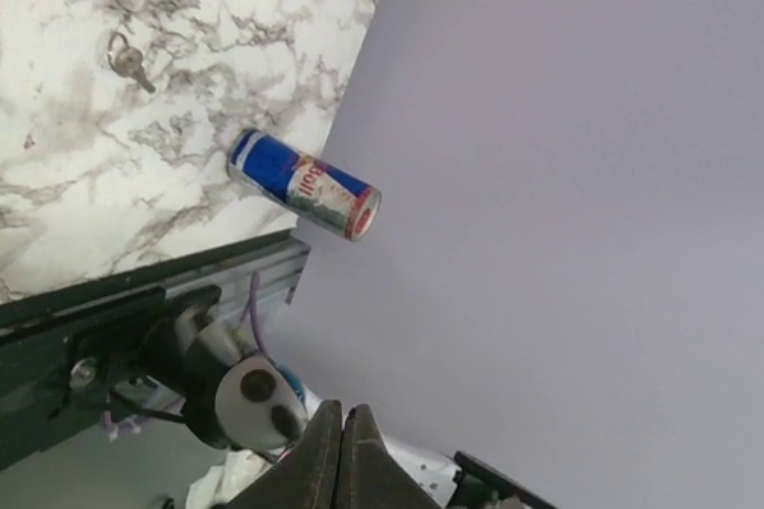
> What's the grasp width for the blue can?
5 cm.
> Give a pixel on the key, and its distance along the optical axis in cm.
(125,61), 37 cm
